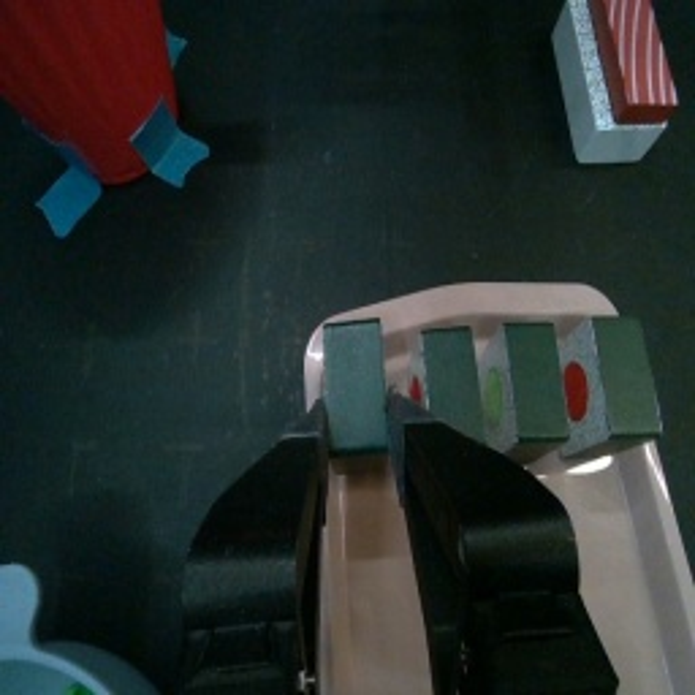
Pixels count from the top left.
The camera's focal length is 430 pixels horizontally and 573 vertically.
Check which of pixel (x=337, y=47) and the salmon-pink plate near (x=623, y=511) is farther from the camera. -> pixel (x=337, y=47)
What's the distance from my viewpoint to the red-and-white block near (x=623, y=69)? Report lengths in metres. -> 0.209 metres
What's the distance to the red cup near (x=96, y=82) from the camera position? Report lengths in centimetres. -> 17.3 centimetres
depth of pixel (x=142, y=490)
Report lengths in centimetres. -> 19.0 centimetres
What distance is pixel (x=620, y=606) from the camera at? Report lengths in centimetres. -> 17.8 centimetres
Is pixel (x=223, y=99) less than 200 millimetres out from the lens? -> no
